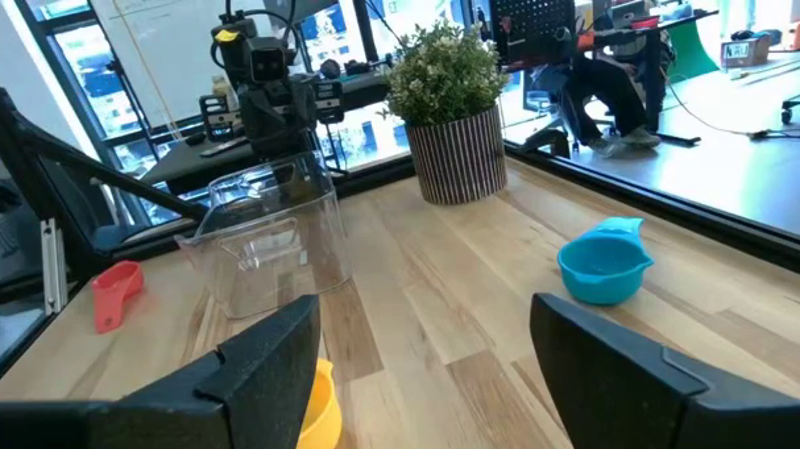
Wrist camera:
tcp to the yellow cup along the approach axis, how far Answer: about 11.2 centimetres
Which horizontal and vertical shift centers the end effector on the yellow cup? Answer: left 5.4 centimetres, down 14.4 centimetres
